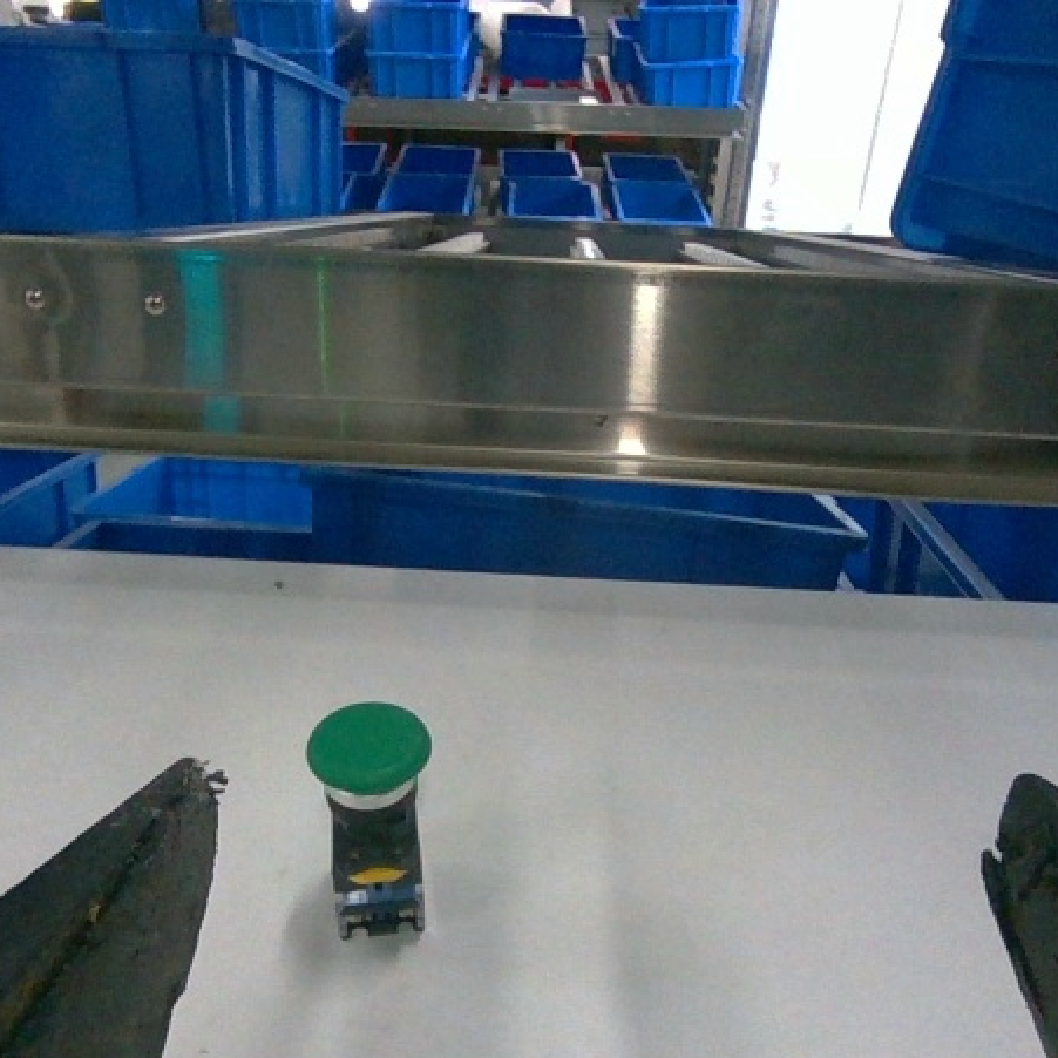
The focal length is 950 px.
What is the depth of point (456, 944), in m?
0.32
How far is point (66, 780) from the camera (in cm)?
37.6
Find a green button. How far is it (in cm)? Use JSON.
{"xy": [371, 817], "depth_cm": 28.4}
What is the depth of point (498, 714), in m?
0.42
